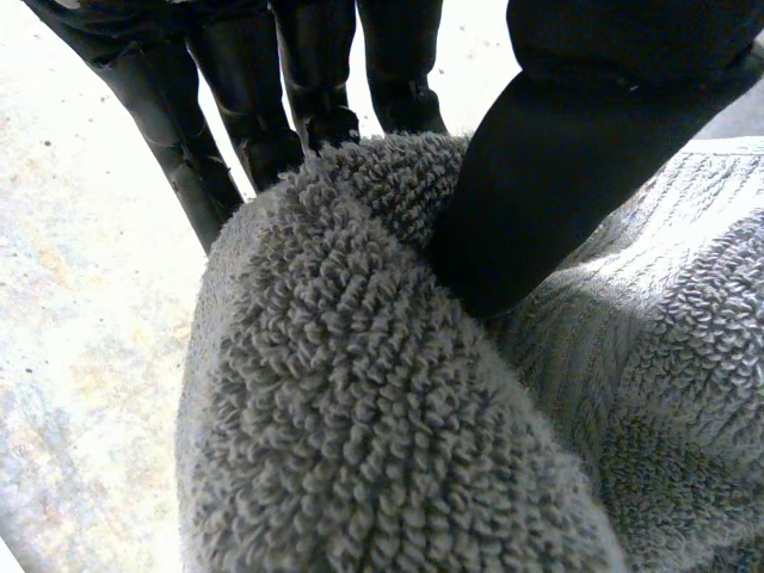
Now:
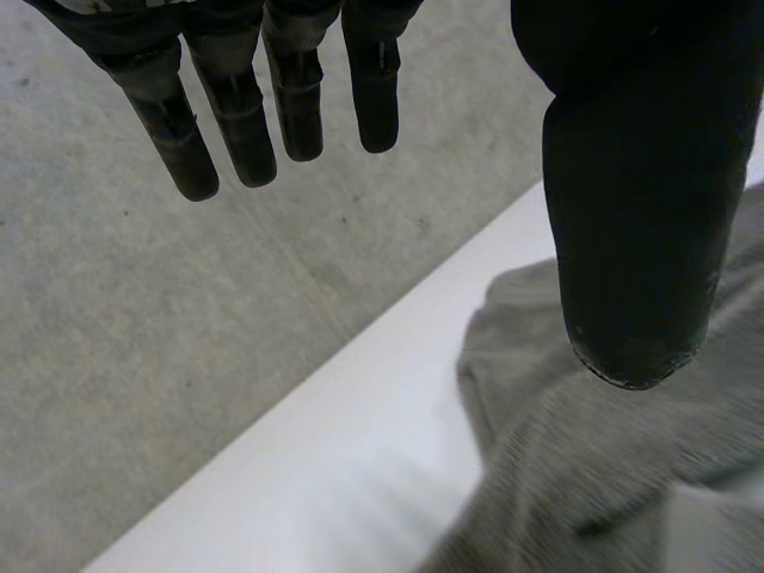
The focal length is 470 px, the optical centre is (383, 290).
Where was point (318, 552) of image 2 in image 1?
out of view
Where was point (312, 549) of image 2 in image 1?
out of view
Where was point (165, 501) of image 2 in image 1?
out of view
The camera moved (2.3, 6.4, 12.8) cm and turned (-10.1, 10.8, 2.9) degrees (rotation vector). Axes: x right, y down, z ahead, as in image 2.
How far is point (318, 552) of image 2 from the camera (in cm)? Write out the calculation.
Same point in image 1: out of view, so can't triangulate
Depth ≈ 38.9 cm
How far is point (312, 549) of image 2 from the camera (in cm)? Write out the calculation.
Same point in image 1: out of view, so can't triangulate
Depth ≈ 39.4 cm
